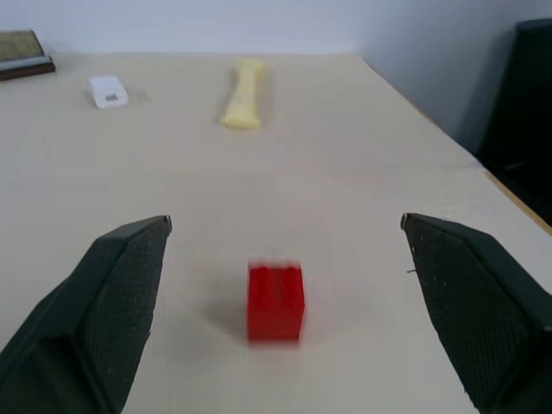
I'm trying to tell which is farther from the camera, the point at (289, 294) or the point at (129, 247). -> the point at (289, 294)
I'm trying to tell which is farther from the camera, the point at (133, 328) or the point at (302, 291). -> the point at (302, 291)
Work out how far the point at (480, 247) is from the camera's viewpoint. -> approximately 7.2 centimeters
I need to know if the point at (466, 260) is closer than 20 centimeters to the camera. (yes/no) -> yes
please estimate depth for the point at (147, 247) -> approximately 8.7 centimeters
